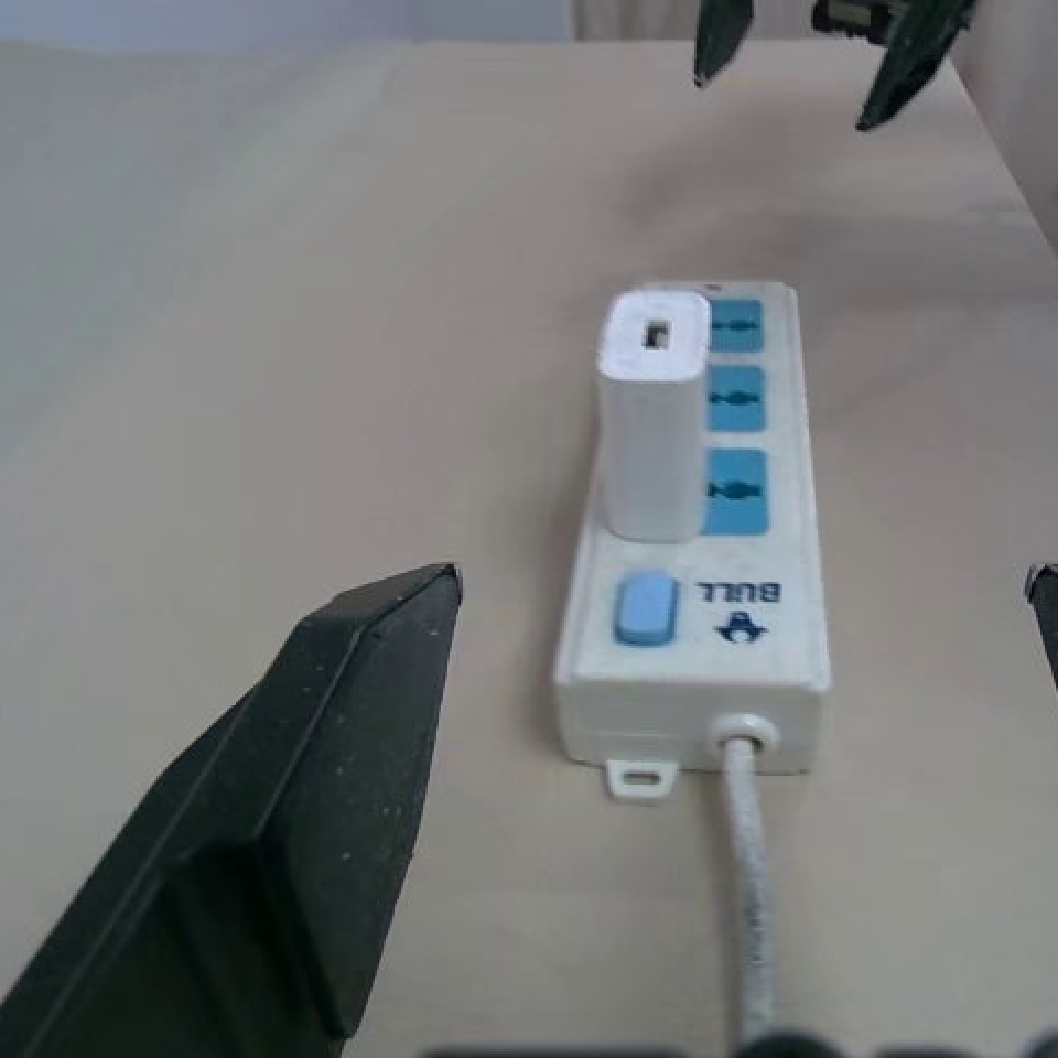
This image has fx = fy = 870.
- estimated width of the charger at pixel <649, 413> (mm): 22
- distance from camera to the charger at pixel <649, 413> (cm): 18
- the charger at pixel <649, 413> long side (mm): 57
